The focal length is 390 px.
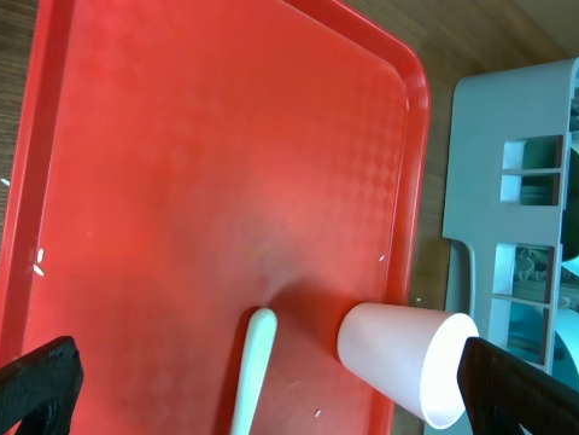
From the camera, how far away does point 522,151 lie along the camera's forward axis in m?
0.373

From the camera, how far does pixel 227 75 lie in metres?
0.244

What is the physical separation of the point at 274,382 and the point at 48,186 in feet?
0.632

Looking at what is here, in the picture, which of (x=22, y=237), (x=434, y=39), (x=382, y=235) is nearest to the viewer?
(x=22, y=237)

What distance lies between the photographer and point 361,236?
0.326 m

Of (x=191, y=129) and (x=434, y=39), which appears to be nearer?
(x=191, y=129)

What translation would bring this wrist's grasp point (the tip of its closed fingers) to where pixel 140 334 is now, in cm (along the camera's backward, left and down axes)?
(-12.2, 7.9, 3.2)

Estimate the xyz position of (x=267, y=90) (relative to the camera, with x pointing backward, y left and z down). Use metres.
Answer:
(-0.262, 0.015, -0.085)

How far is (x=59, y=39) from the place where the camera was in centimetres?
18.4

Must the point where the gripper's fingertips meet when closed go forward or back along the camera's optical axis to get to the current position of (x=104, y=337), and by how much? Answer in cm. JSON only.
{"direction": "forward", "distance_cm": 11.0}

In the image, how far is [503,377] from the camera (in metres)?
0.079

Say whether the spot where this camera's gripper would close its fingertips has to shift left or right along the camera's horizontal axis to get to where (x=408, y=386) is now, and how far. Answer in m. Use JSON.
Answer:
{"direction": "right", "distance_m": 0.080}

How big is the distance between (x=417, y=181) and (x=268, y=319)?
0.187 meters

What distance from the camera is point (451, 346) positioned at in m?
0.289

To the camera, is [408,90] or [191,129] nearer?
[191,129]

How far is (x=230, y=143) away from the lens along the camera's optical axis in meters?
0.247

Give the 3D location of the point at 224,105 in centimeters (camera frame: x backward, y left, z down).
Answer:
(-24.4, 4.1, -7.0)

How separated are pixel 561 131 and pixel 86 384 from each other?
1.345ft

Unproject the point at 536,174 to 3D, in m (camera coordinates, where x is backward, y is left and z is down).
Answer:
(-0.355, -0.219, -0.038)

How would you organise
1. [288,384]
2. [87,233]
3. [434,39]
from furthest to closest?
1. [434,39]
2. [288,384]
3. [87,233]

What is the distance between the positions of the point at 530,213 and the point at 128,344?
0.344 m

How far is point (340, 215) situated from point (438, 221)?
145 mm

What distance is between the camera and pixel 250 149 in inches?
10.10

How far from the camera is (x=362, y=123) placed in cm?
32.1

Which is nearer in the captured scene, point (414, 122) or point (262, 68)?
point (262, 68)

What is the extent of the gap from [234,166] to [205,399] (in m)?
0.149

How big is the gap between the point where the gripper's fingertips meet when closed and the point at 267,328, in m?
0.168
